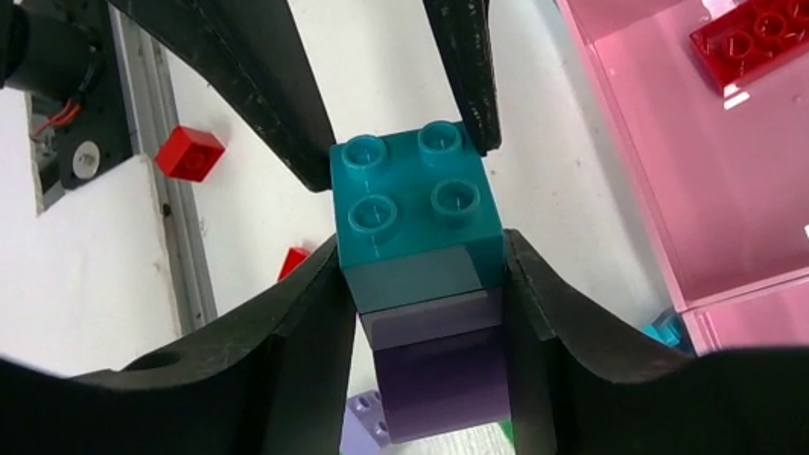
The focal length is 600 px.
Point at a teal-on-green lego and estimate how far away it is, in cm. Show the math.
Location: (412, 197)
Edge pixels: (399, 133), (431, 299)
Span in the image = sqrt((431 - 399)^2 + (299 - 133)^2) = 169 px
Physical span ≈ 3.5 cm
Distance from the camera = focal length * physical span / span in the image = 600 * 3.5 / 169 = 12.4 cm
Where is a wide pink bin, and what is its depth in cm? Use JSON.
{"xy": [788, 189], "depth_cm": 28.2}
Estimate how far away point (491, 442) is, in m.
0.32
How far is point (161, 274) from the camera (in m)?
0.43
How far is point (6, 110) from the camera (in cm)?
53.3
